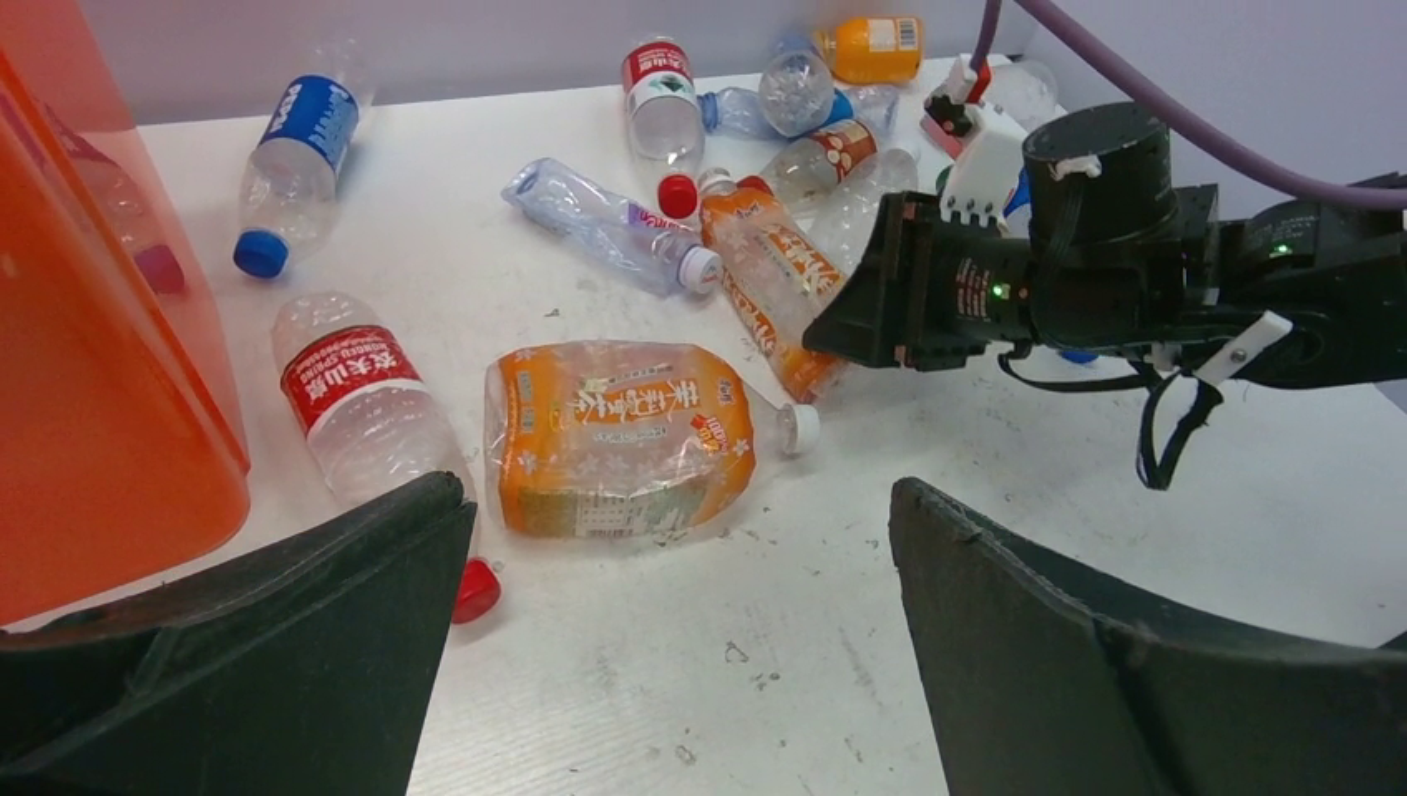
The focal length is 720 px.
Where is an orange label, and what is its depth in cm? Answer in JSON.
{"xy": [623, 455], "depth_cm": 39.2}
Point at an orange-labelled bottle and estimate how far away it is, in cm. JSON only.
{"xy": [871, 48], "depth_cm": 74.1}
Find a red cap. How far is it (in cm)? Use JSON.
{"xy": [481, 589], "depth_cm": 36.1}
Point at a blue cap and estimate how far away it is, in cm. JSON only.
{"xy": [261, 249], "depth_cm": 47.6}
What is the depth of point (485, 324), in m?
0.510
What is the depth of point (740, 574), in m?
0.428
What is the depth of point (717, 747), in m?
0.370
